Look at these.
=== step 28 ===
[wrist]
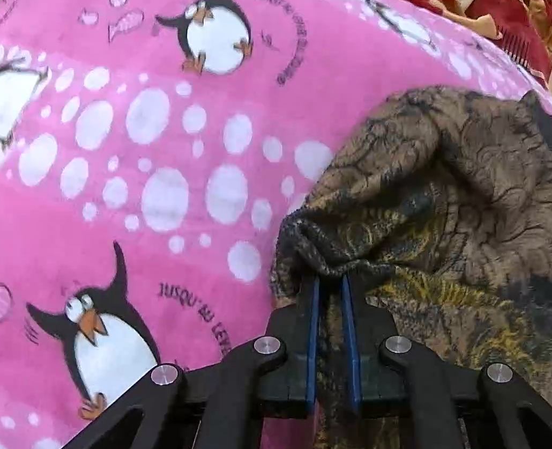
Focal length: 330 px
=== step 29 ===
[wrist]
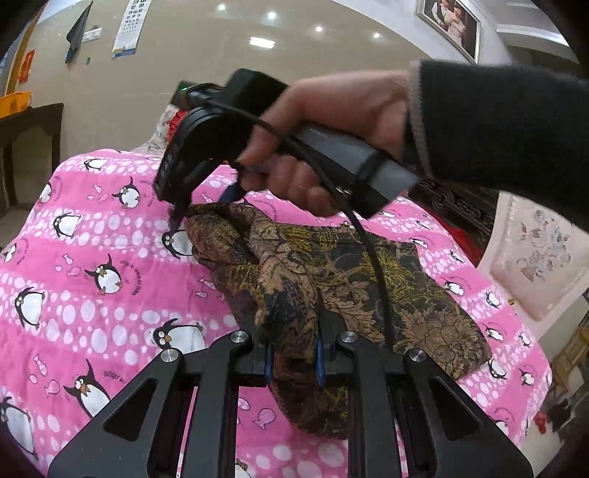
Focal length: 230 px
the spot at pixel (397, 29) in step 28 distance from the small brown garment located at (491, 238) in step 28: 4.9 inches.
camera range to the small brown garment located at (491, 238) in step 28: 5.3 inches.
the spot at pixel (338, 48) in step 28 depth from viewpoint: 5.4 inches.
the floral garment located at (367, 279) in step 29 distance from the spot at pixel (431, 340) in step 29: 5.1 inches.
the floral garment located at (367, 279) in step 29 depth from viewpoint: 12.2 inches.
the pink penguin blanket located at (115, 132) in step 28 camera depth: 4.7 inches.
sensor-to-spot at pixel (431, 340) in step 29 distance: 9.6 inches.
